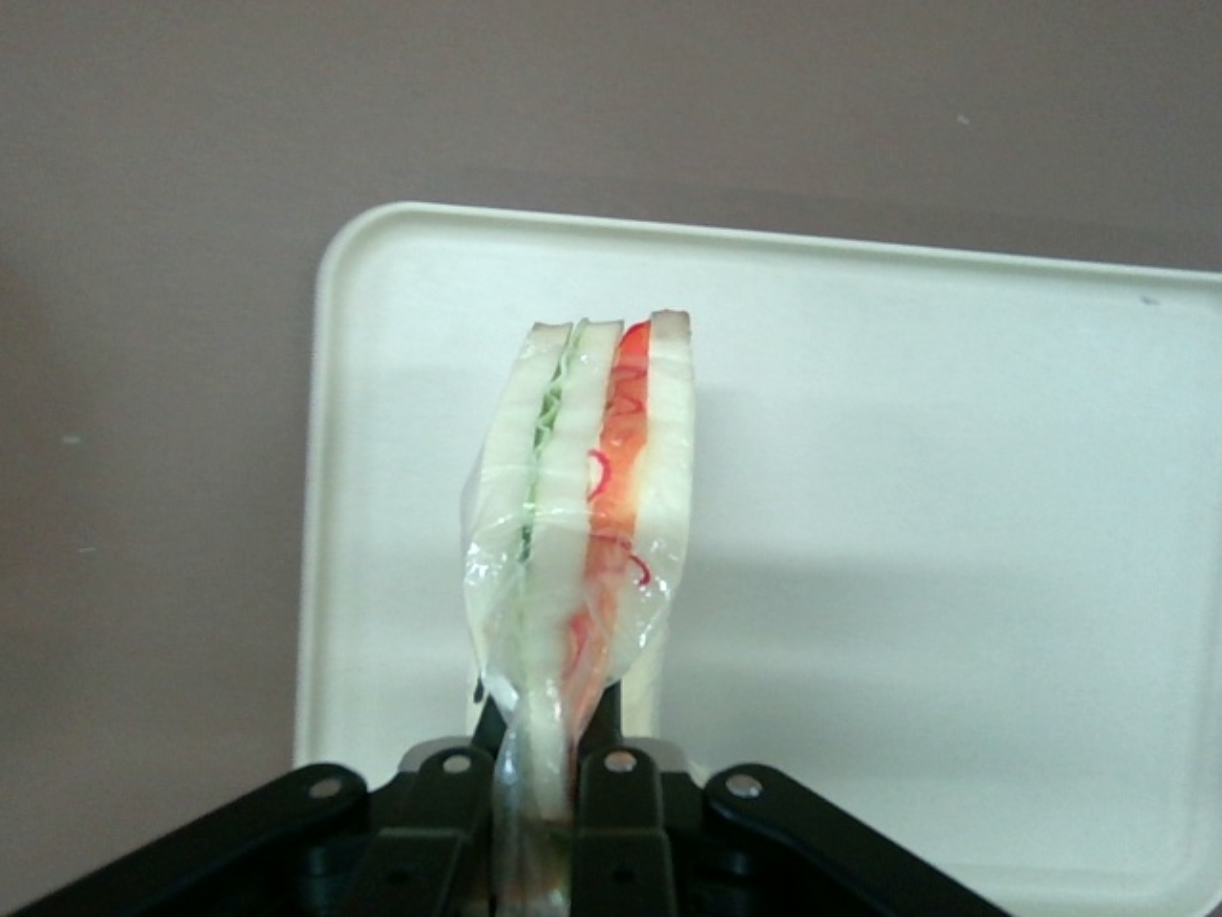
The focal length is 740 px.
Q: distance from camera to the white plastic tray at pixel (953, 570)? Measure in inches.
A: 11.8
